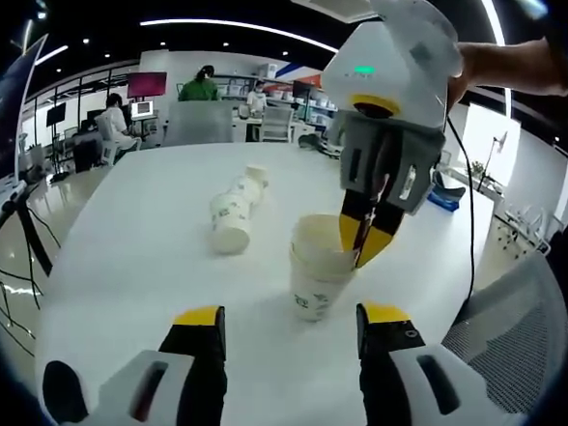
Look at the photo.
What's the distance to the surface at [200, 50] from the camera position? 3.16 m
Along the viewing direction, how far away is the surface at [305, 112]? 3.68 m
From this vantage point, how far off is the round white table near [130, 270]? 0.23 m
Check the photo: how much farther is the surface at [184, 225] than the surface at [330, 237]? 0.15 m
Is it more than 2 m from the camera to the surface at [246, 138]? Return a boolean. True
